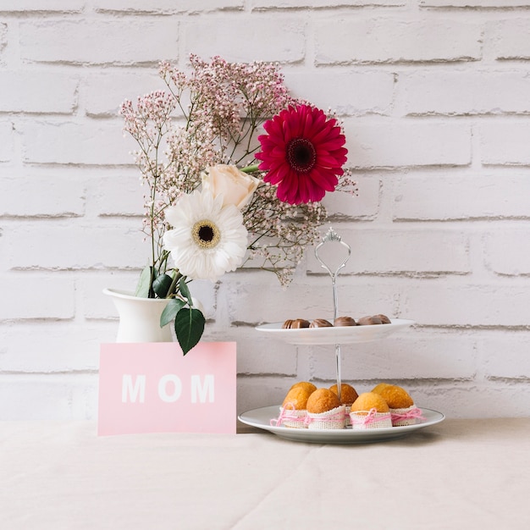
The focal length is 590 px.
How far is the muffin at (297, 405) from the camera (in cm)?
94.4
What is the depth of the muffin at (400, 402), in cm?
95.2
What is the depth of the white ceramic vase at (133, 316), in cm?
102.5
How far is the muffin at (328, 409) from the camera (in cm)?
91.5
